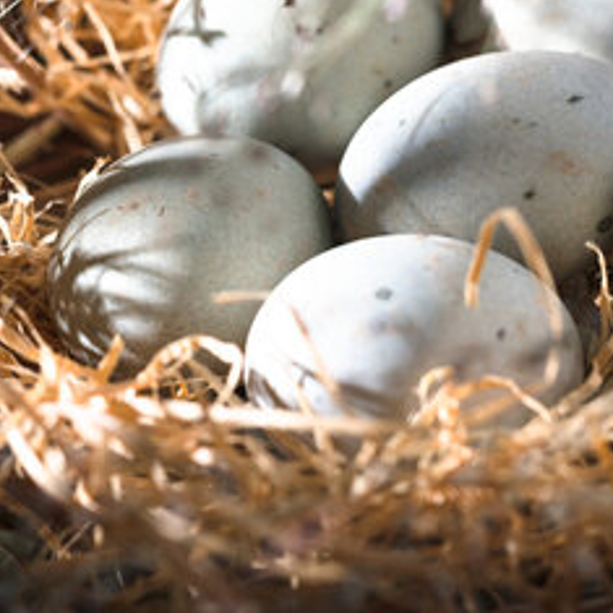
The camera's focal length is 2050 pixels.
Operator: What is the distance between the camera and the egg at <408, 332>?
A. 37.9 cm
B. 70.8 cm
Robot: A. 37.9 cm
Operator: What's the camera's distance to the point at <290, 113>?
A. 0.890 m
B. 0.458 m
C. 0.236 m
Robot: B. 0.458 m
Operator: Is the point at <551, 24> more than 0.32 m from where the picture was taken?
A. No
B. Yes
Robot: B. Yes
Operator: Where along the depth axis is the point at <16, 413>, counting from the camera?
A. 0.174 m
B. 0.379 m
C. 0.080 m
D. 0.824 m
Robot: B. 0.379 m
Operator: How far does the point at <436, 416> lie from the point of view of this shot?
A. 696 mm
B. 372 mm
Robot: B. 372 mm
